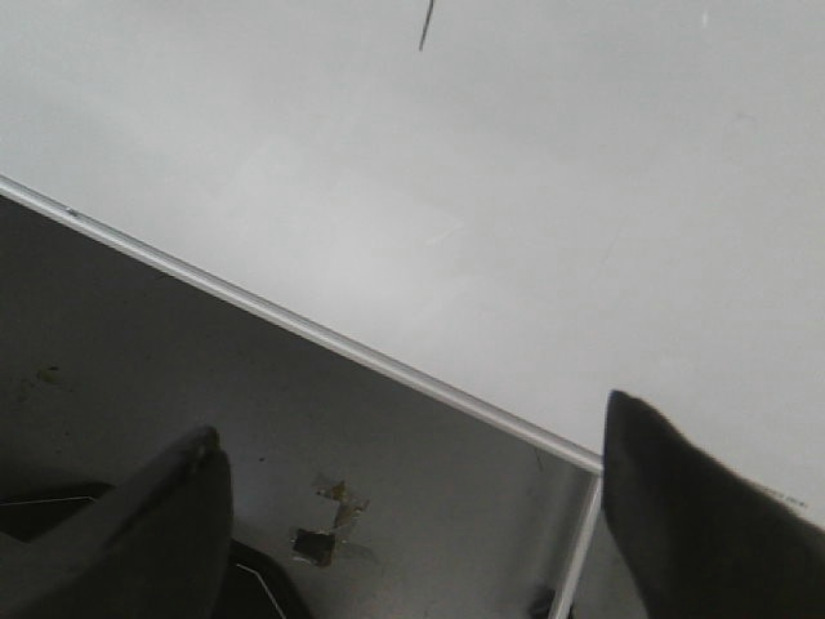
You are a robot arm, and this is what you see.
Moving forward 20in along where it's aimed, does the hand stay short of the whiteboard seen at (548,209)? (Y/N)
N.
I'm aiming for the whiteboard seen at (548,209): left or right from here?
Right.
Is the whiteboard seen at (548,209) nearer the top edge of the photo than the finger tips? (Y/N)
Y.
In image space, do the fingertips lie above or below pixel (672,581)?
Above.
